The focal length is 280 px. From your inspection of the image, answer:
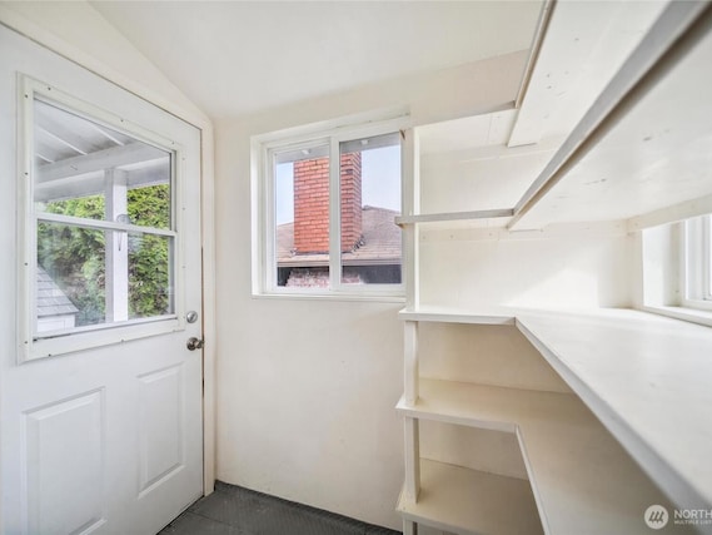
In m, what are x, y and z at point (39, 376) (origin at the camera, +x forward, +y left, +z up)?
(1.04, 1.15, -0.39)

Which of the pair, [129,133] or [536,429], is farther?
[129,133]

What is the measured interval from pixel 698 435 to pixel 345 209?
4.63ft

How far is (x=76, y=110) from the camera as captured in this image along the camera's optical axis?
116 centimetres

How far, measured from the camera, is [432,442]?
1.24m

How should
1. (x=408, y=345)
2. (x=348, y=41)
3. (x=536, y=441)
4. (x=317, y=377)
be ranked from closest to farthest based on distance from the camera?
(x=536, y=441) < (x=408, y=345) < (x=348, y=41) < (x=317, y=377)

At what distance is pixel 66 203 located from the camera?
1.13 metres

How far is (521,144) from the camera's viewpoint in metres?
1.12

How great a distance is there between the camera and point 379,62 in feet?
4.16

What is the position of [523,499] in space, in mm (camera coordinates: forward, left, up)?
(1011, -598, -826)

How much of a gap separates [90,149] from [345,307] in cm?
130

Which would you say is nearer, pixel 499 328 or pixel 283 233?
pixel 499 328

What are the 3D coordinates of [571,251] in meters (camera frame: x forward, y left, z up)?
(1.08, -0.82, 0.06)

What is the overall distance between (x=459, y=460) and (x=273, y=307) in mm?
1143

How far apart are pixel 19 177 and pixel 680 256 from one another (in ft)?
7.26

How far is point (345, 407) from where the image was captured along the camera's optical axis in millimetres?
1425

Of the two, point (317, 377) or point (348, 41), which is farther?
point (317, 377)

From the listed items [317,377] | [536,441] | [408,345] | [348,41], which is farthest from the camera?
[317,377]

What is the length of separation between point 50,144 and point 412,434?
1734 mm

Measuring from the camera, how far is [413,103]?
1289 millimetres

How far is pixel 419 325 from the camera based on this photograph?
1260mm

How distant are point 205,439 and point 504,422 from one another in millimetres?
1621

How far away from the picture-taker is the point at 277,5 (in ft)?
3.76
